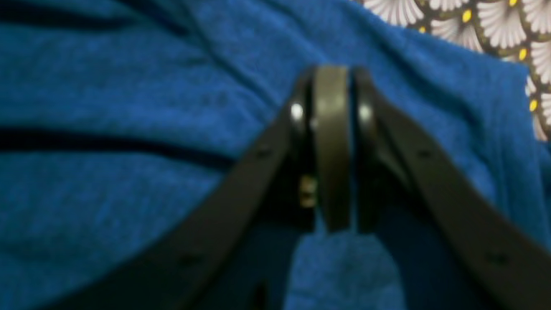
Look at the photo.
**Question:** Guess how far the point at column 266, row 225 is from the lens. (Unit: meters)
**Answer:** 0.078

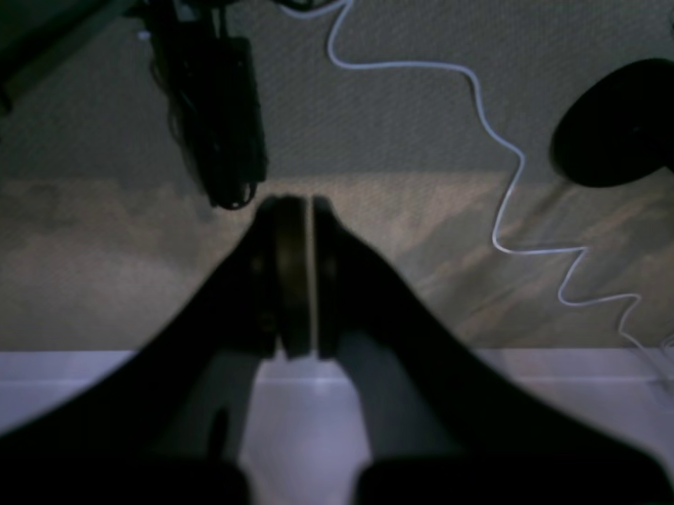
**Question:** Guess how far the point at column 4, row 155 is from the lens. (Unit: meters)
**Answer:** 0.622

